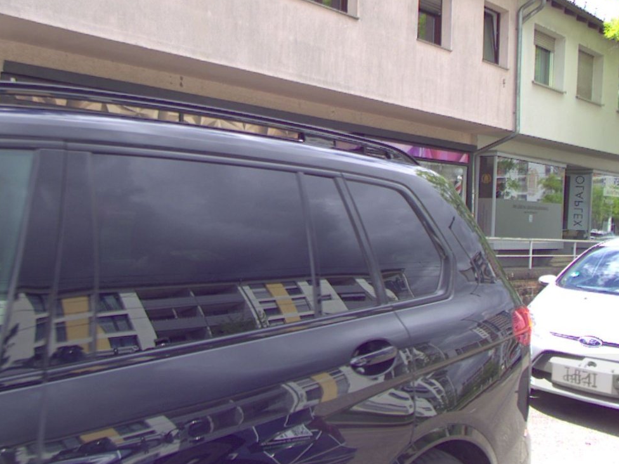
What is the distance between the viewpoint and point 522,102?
14.7m

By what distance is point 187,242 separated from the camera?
64.2 inches

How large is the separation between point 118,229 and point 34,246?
19 centimetres

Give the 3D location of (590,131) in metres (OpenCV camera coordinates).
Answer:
(7.33, -2.56, 17.44)

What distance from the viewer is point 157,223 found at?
1.62 metres

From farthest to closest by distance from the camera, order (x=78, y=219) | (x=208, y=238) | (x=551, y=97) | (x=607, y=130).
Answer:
(x=607, y=130)
(x=551, y=97)
(x=208, y=238)
(x=78, y=219)

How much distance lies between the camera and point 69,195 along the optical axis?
1.47 metres

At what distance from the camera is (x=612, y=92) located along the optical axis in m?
18.3

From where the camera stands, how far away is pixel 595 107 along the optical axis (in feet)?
57.7

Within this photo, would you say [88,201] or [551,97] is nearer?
[88,201]

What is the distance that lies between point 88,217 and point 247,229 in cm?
45

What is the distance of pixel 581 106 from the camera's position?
669 inches

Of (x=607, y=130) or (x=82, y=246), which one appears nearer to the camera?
(x=82, y=246)

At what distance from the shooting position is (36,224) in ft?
4.47

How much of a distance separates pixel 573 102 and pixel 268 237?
1639cm

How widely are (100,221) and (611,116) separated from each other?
19.3 m

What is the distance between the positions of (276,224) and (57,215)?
772 mm

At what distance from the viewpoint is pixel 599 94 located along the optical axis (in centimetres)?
1818

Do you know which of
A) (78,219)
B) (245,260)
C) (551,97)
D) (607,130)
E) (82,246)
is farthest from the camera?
(607,130)

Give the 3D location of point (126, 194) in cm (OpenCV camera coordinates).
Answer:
(-48, -9, 160)

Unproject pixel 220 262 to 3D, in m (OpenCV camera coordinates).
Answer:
(-0.35, 0.11, 2.41)

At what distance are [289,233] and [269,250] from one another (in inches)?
5.5

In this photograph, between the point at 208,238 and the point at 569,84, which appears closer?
the point at 208,238
